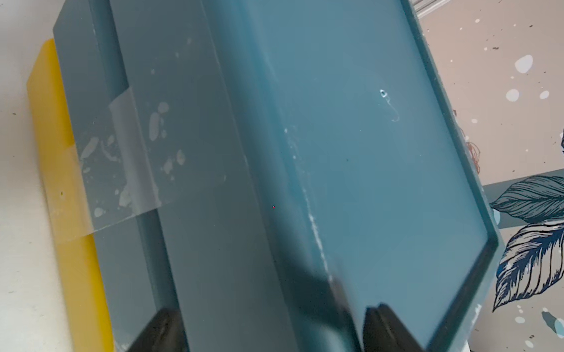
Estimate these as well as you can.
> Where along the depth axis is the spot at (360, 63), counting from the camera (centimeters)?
16.1 cm
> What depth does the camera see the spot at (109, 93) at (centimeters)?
15.3 cm
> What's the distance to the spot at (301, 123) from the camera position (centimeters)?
11.7 cm
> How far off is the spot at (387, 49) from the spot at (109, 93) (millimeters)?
151 mm
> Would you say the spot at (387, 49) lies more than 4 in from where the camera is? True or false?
true
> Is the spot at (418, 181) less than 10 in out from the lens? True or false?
true
